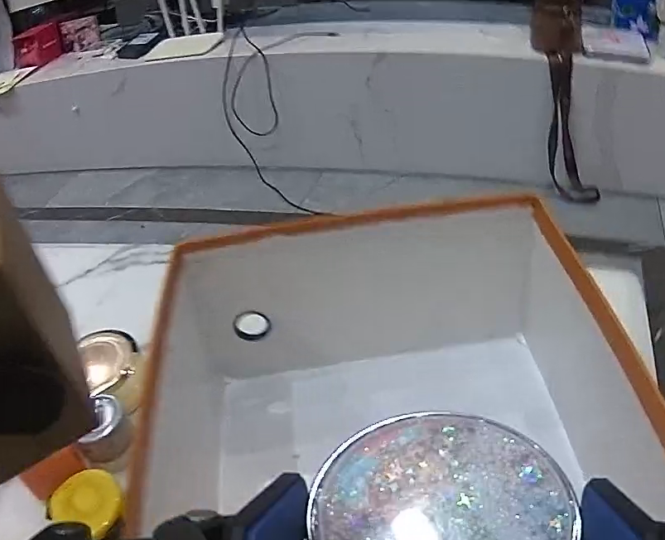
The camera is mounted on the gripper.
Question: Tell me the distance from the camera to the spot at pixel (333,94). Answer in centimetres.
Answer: 139.7

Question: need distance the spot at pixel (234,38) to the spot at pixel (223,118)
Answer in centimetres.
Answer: 21.1

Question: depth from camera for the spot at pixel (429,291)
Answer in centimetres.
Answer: 38.8

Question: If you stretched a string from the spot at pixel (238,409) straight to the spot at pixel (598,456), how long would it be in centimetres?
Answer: 22.8

